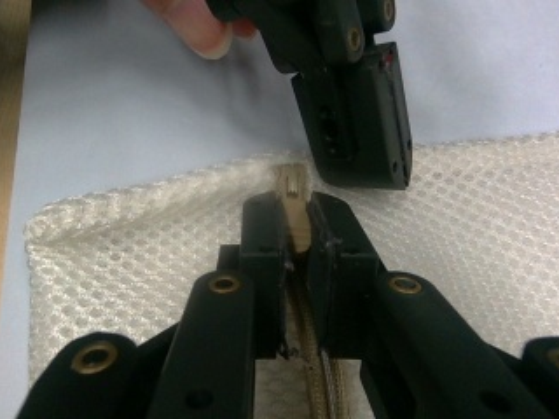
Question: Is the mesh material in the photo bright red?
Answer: No, the mesh material is a pale cream or off-white colour.

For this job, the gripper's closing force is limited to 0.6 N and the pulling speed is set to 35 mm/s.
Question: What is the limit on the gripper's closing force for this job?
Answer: The gripper's closing force is limited to 0.6 N.

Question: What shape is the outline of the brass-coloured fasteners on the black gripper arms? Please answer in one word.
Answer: Round

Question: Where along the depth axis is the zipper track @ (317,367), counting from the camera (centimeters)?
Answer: 8.6 cm

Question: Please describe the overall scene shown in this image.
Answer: A black robotic gripper reaches over a cream mesh item with a zipper, which lies on a pale surface. Another black mechanical part extends in from the top of the view. Part of a person's hand is visible near the upper left.

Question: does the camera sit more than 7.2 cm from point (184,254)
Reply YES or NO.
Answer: YES

